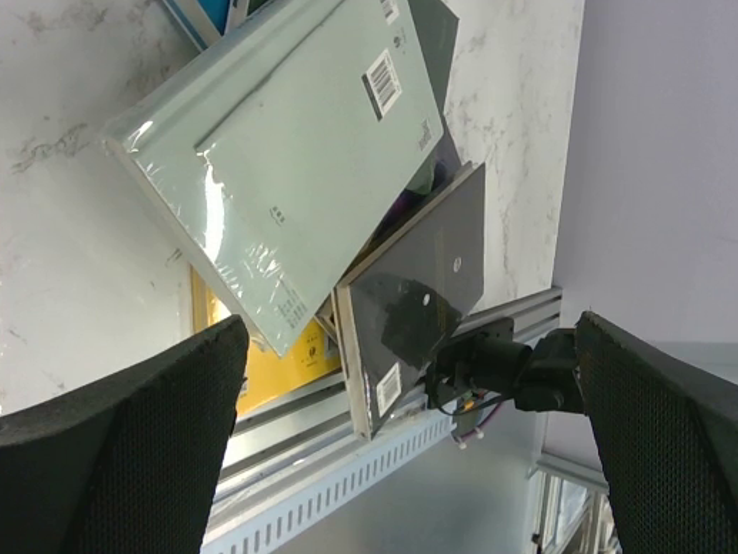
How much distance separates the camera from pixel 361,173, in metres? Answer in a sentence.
Along the camera's viewing axis, pixel 361,173 is 0.344m out.
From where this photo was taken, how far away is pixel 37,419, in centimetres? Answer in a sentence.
From the viewpoint of this photo, pixel 37,419 is 8.7cm away.
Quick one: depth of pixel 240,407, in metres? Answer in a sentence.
The camera sees pixel 240,407 at a depth of 0.380m.
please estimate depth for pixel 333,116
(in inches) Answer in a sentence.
The estimated depth of pixel 333,116 from the camera is 12.2in.
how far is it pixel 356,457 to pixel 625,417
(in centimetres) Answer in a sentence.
The vector from pixel 356,457 to pixel 625,417 has a length of 43.1cm.
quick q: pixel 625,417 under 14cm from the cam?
yes
